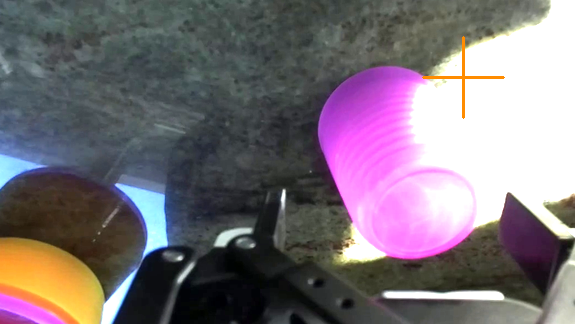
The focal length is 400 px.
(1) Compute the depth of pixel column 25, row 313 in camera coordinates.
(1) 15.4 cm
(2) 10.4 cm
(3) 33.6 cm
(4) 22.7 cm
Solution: (4)
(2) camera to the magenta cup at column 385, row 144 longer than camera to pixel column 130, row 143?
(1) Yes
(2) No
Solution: (2)
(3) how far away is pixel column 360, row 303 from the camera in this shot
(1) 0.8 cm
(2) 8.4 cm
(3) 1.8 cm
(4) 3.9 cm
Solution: (2)
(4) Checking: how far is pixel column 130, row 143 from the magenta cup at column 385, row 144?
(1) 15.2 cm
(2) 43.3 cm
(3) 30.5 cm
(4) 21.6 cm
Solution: (1)
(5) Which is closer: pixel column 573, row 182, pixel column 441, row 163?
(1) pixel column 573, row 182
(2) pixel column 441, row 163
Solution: (2)
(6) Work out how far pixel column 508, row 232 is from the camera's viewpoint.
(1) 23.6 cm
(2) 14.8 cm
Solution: (2)
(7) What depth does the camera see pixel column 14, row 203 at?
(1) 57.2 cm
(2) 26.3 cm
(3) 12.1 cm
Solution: (2)
